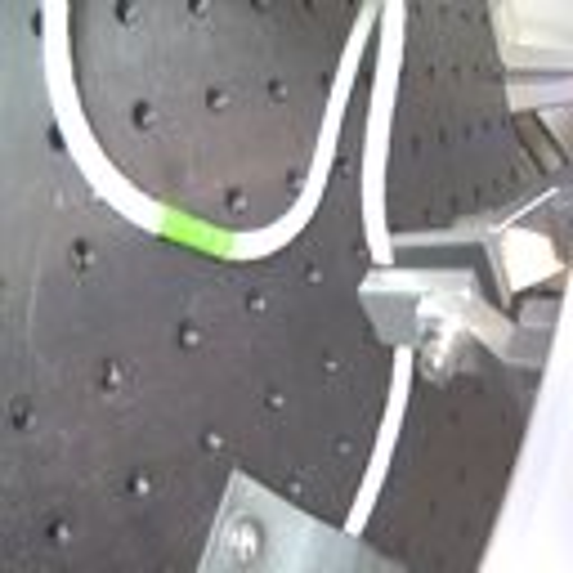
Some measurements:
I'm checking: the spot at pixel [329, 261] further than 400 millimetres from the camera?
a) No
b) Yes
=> a
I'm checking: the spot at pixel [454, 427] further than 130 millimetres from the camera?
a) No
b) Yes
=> b
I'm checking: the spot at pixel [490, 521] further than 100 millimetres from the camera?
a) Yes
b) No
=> a
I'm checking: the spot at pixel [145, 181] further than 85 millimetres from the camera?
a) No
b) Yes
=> b
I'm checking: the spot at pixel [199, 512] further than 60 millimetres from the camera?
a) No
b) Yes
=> b
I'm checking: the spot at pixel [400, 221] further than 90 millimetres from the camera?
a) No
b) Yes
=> b
